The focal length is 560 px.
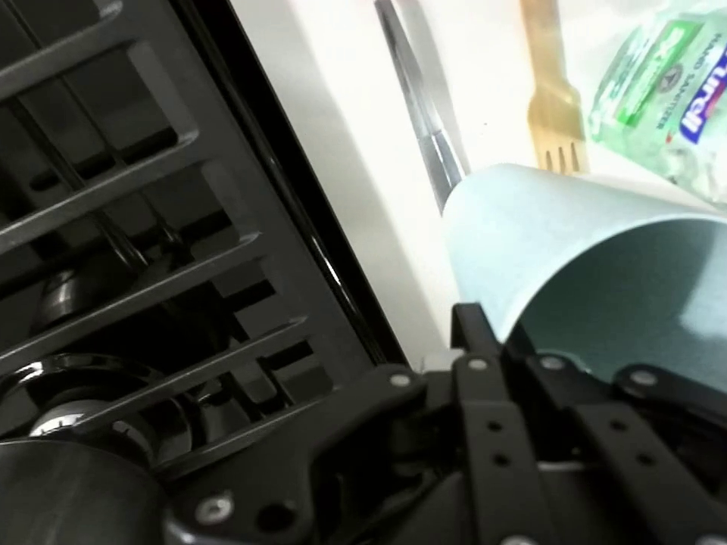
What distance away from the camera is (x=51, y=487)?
263mm

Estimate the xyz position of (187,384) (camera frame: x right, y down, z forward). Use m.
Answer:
(-0.091, 0.058, 0.290)

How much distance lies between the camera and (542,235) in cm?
15.5

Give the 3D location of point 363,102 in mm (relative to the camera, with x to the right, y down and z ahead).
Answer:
(0, -82, 268)

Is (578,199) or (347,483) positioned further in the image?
(578,199)

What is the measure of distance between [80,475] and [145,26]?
0.693 ft

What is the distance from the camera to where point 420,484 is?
0.402ft

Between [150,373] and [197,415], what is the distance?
0.145 feet

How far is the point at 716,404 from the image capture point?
4.22 inches

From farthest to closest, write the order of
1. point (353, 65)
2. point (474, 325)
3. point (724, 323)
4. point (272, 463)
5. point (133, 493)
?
point (133, 493) > point (353, 65) > point (724, 323) > point (474, 325) > point (272, 463)

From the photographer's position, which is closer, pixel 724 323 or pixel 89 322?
pixel 724 323

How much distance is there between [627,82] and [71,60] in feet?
0.78

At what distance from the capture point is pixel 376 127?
274mm

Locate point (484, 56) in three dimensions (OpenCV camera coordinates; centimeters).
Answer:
(5.8, -10.4, 26.5)

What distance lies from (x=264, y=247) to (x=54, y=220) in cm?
8.6

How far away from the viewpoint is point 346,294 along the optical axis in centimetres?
31.4

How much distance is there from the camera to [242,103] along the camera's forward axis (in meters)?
0.26

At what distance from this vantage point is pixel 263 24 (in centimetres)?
24.7

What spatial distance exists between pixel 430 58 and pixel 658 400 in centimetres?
19.9

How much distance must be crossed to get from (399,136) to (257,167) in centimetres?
7.6

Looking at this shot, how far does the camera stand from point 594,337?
214mm

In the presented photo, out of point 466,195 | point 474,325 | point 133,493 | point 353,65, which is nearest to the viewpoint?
point 474,325

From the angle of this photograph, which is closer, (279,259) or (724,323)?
(724,323)
